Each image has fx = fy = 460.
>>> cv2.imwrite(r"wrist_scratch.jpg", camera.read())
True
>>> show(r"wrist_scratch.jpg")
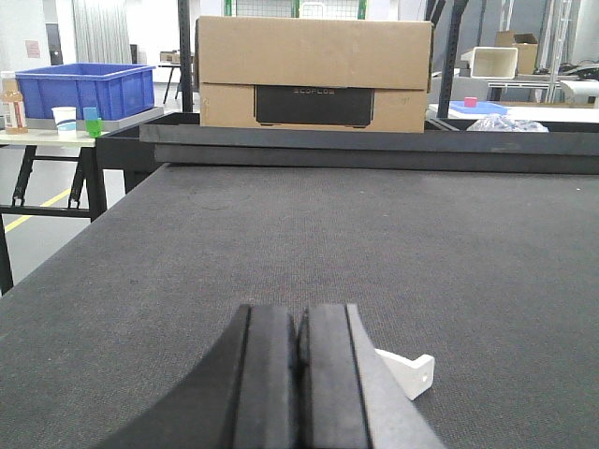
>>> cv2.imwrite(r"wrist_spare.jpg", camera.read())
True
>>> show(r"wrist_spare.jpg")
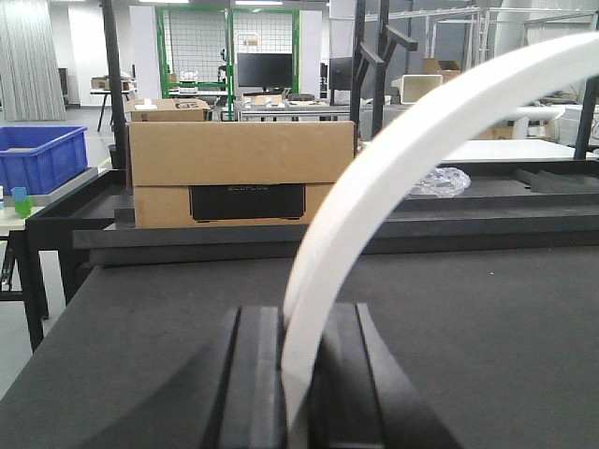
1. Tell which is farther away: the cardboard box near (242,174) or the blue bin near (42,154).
the blue bin
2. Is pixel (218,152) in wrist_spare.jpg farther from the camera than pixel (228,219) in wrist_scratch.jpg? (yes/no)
yes
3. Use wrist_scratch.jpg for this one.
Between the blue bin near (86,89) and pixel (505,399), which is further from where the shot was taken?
the blue bin near (86,89)
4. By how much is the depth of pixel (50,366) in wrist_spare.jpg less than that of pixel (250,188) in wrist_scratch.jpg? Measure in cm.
16.1 centimeters
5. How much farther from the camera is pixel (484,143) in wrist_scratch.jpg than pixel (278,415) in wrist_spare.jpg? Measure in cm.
86.6 centimeters
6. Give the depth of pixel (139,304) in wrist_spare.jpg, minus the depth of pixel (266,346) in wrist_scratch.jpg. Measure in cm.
72.8 centimeters
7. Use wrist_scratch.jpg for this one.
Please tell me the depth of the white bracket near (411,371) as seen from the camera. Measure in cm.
32.5 centimeters
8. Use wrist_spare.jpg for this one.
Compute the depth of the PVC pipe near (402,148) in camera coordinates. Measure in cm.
7.9 centimeters
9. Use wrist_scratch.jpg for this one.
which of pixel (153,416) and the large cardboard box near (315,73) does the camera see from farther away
the large cardboard box near (315,73)
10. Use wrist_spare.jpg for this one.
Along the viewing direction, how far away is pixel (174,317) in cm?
77.6 centimeters
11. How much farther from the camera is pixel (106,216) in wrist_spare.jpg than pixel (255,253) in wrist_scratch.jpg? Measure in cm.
82.5 centimeters
